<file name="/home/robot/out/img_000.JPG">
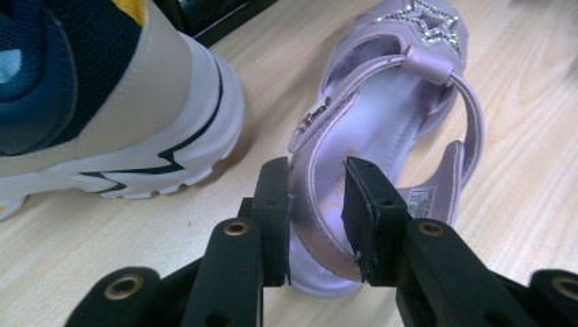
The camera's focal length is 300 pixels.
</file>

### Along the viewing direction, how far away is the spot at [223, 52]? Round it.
7 inches

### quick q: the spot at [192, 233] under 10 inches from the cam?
yes

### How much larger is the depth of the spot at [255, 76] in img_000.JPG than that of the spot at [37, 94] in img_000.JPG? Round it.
4 inches

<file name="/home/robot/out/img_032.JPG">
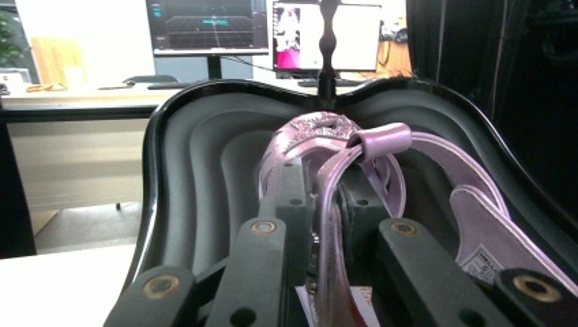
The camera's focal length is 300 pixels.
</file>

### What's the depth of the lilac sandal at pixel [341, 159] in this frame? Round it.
4 inches

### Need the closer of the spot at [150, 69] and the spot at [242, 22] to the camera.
the spot at [242, 22]

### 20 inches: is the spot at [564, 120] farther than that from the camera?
yes

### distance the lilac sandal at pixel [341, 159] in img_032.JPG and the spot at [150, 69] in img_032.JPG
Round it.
76 inches

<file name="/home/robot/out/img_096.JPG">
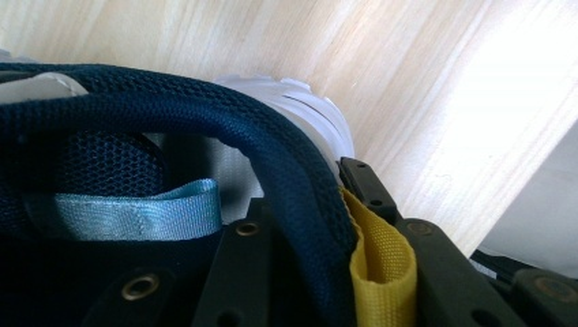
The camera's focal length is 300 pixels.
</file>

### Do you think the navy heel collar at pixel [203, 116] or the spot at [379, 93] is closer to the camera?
the navy heel collar at pixel [203, 116]

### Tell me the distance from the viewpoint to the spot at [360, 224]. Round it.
3 inches

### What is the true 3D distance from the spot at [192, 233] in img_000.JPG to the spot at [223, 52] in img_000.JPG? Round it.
4 inches

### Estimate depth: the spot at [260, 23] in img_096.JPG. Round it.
6 inches

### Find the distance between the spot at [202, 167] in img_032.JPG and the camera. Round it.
8 inches

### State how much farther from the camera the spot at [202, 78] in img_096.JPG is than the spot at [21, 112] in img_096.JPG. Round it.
4 inches

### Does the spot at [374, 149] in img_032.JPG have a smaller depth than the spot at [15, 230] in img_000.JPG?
yes

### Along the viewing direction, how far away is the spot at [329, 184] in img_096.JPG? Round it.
3 inches

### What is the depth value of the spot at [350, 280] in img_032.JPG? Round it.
3 inches

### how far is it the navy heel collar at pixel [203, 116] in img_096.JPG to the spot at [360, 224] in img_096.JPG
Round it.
2 inches

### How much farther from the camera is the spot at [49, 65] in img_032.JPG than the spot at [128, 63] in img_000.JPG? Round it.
62 inches

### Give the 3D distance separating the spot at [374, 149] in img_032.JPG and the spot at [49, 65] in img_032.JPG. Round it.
85 inches

